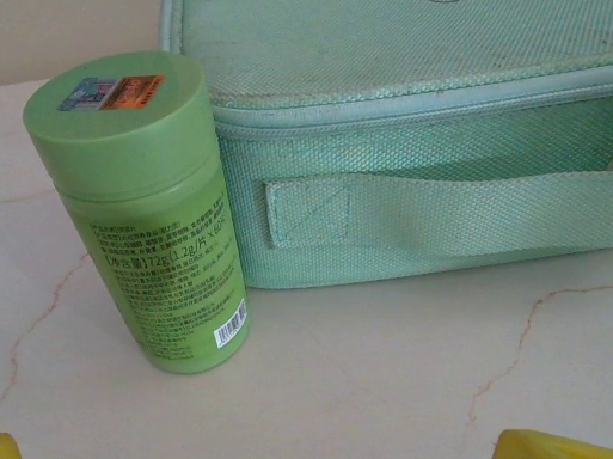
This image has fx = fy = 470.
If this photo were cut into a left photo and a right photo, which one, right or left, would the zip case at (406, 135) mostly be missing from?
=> left
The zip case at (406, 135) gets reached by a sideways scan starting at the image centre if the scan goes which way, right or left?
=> right
